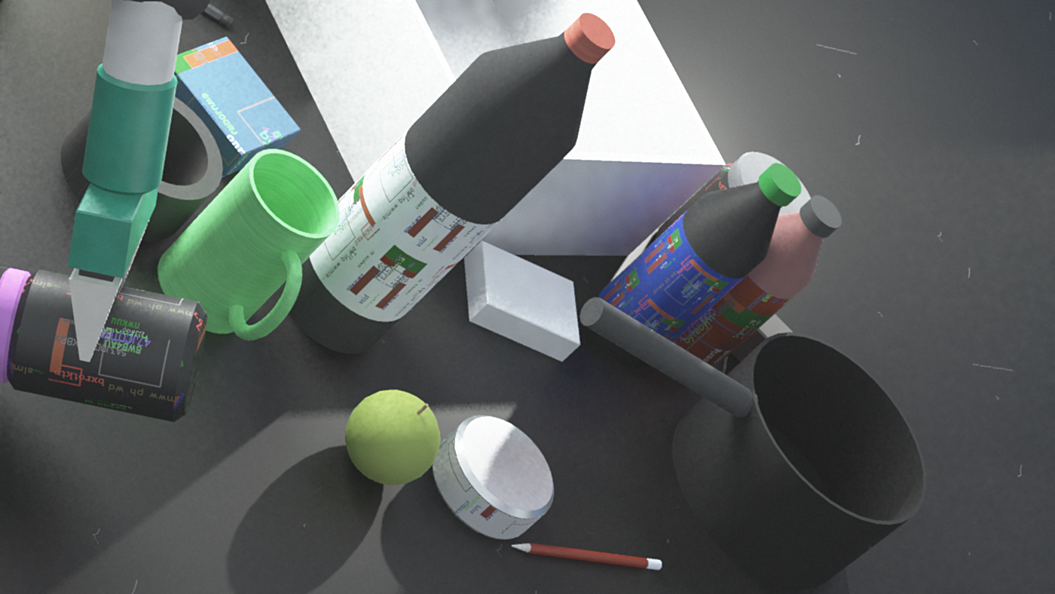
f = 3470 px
<question>Depth reading at the pot located at column 812, row 432?</question>
<answer>2.67 m</answer>
<question>Tell me the distance from the camera to the bottle located at column 447, row 184.</question>
<answer>2.30 m</answer>
<question>Depth reading at the can located at column 493, row 477?</question>
<answer>2.38 m</answer>
<question>The pot located at column 812, row 432 and the can located at column 493, row 477: distance?</question>
<answer>0.38 m</answer>
<question>Judging from the image, how far is the spot at pixel column 71, row 59 from the box located at column 232, row 103?</question>
<answer>0.12 m</answer>
<question>I'd like the distance from the camera to the spot at pixel column 716, row 350.</question>
<answer>2.65 m</answer>
